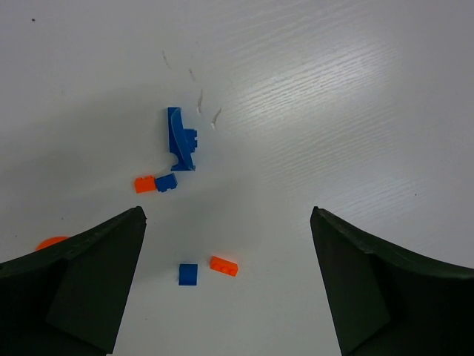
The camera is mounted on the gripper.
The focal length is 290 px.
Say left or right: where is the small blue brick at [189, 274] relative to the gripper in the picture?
left
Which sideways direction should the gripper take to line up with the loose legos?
left
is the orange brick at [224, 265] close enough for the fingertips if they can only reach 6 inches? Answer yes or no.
yes
